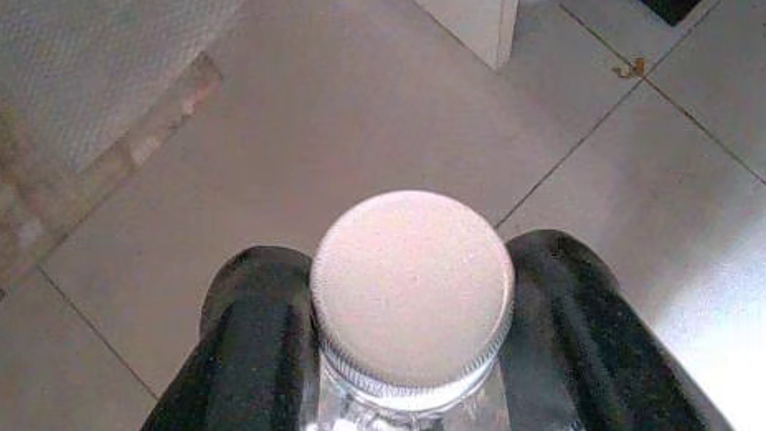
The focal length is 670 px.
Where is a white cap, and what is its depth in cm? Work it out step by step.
Pixel: (413, 273)
Edge pixels: (411, 192), (411, 410)
Span in the image = 410 − 192 = 218 px
Physical span ≈ 2.9 cm
Depth = focal length × physical span / span in the image = 670 × 2.9 / 218 = 8.9 cm
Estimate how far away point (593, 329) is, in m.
0.070
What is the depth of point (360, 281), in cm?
8.6
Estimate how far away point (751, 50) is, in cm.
63.0
